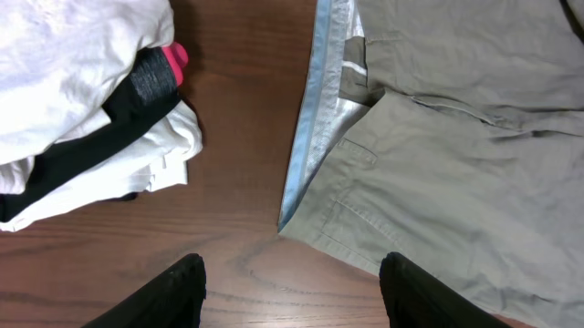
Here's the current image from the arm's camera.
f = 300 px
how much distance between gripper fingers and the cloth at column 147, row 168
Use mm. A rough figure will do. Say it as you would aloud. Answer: Two hundred fifty-five millimetres.
